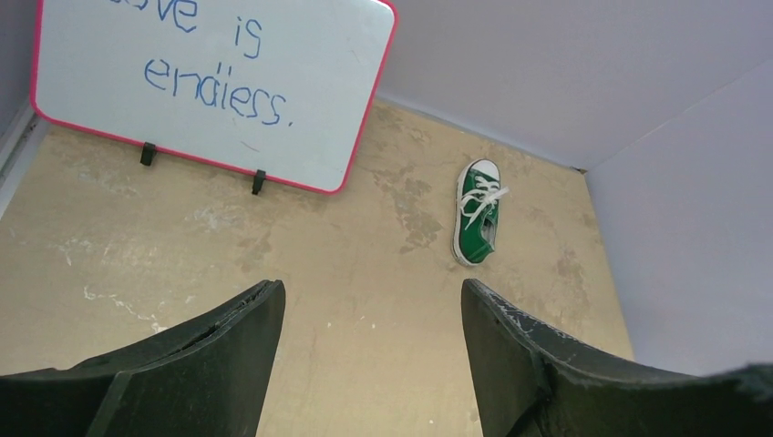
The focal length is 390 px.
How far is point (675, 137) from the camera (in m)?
0.894
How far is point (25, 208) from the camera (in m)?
0.468
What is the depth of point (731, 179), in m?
0.773
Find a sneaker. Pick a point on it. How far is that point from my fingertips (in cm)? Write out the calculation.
Where the fingertips would meet: pixel (371, 288), depth: about 14.8 cm
Sneaker: pixel (479, 191), depth: about 76.9 cm
Ahead = object depth - fingertip depth = 76.9 - 14.8 = 62.1 cm
Right of the fingertips: about 17.8 cm
Down from the fingertips: about -8.5 cm
Total distance = sqrt(ahead^2 + right^2 + down^2) = sqrt(62.1^2 + 17.8^2 + (-8.5)^2) = 65.2 cm
